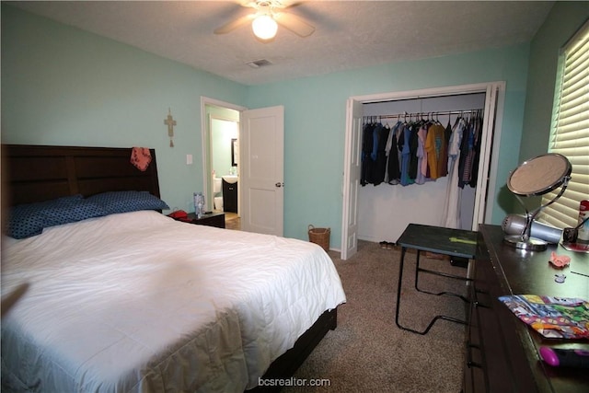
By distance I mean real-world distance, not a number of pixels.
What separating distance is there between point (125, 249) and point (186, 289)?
772 millimetres

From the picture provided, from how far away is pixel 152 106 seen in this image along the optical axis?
301 centimetres

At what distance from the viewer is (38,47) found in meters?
2.21

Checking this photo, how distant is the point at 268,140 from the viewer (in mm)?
3992

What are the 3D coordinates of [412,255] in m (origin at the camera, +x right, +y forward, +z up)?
(1.49, 3.66, -0.74)

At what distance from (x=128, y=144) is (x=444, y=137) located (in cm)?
347

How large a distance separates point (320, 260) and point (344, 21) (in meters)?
1.83

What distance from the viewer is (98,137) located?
8.54 ft

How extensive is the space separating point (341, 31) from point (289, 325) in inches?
90.2

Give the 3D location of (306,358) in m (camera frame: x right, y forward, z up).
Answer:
(0.08, 1.84, -1.02)

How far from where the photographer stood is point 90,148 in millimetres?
2512

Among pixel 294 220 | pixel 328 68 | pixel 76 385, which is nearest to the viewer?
pixel 76 385

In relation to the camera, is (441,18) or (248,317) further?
(441,18)

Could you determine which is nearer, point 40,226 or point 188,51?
point 40,226

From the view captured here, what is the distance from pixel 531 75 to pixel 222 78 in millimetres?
3277

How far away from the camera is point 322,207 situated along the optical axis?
154 inches

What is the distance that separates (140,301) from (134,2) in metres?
2.03

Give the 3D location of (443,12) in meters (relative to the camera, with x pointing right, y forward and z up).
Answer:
(1.08, 2.11, 1.33)

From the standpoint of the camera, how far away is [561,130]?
1785 mm

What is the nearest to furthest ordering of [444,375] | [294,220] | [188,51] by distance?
[444,375], [188,51], [294,220]

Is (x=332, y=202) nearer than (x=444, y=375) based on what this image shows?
No

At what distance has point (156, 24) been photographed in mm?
2357

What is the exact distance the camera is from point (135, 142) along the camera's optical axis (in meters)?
2.89
